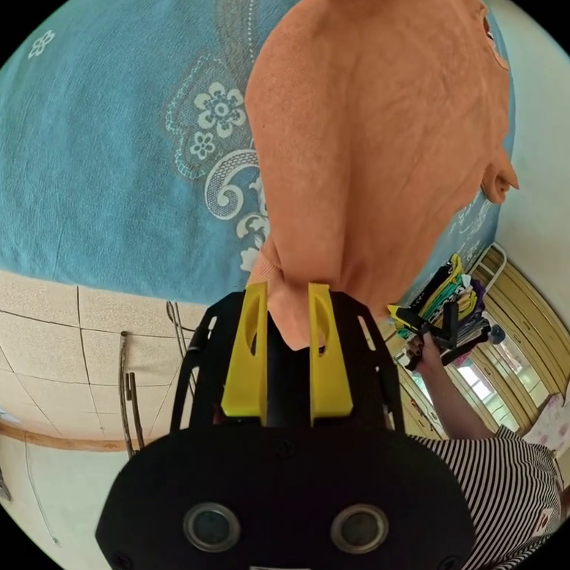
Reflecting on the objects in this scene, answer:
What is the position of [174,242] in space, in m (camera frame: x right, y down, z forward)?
(-0.108, -0.042, 0.183)

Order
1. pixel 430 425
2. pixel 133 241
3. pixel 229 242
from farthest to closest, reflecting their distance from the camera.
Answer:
pixel 430 425 > pixel 229 242 > pixel 133 241

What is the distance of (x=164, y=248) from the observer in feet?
0.591

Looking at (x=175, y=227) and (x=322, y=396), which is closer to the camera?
(x=322, y=396)

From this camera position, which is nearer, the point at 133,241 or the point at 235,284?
the point at 133,241

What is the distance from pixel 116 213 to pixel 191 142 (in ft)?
0.284

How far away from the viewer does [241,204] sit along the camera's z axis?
19.5 cm

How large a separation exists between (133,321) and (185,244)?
1062 millimetres

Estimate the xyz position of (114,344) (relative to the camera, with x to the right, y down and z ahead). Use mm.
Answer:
(-1031, 348, 955)

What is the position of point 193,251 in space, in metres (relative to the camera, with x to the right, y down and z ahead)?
(-0.095, -0.036, 0.200)

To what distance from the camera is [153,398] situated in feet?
5.317

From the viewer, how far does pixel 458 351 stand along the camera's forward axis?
89.8 cm

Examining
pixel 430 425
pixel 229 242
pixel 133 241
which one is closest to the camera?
pixel 133 241

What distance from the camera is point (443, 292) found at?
740mm

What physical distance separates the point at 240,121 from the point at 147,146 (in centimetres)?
7.8

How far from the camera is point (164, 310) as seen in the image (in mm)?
1000

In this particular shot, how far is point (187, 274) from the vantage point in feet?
0.698

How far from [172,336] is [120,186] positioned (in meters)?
1.248

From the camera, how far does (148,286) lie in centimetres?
19.6

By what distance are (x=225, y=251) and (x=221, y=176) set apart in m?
0.082

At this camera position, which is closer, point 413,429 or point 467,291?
point 467,291

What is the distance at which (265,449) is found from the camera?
0.045 m

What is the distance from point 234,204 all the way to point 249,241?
48 millimetres
